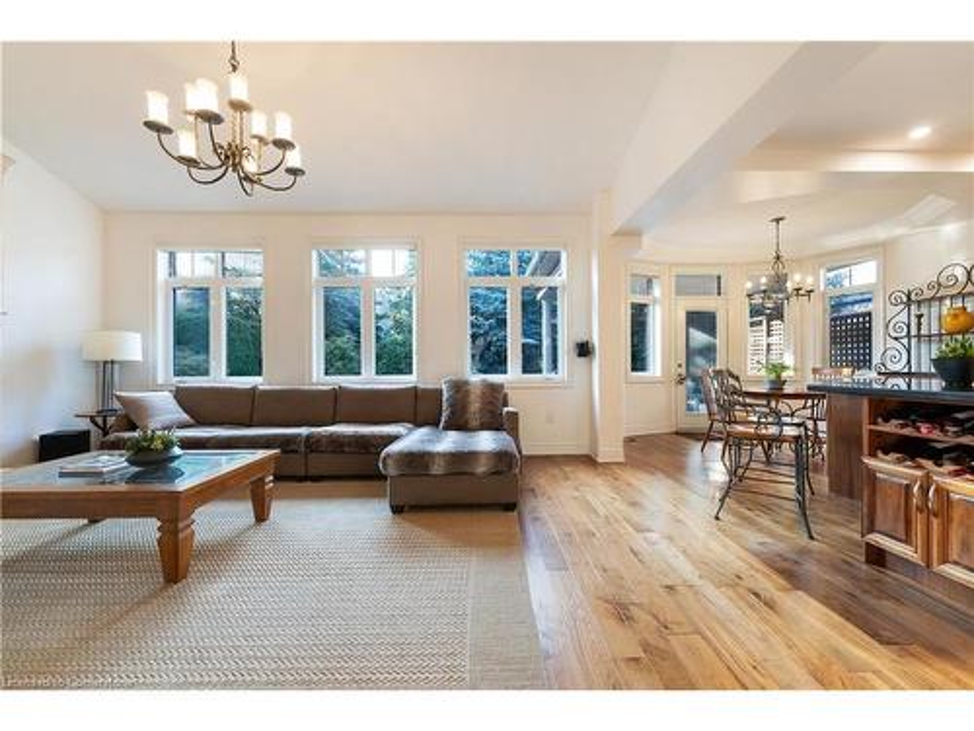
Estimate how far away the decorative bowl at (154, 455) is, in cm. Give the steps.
Edge pixels: (126, 462), (183, 454)
True span ≈ 31.5 cm
Span in pixels = sqrt((183 - 126)^2 + (462 - 454)^2) = 58 px
Focal length ≈ 440 px
Depth = focal length * true span / span in pixels = 440 * 31.5 / 58 = 239.0 cm
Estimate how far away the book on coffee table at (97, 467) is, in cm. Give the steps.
Edge pixels: (58, 470), (128, 463)
True span ≈ 38.4 cm
Span in pixels = sqrt((128 - 58)^2 + (470 - 463)^2) = 70 px
Depth = focal length * true span / span in pixels = 440 * 38.4 / 70 = 241.4 cm
